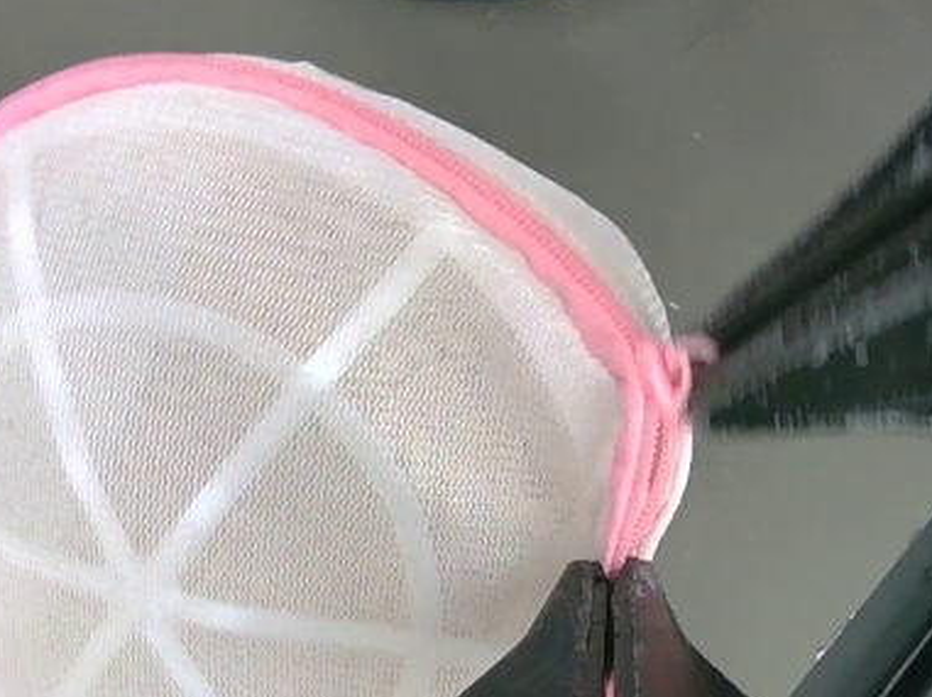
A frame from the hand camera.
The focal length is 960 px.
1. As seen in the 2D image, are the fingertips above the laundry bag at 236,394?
No.
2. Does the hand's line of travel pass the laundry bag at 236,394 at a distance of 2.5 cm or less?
No.
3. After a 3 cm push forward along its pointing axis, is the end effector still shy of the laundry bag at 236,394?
No.
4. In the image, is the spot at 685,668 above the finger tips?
No.
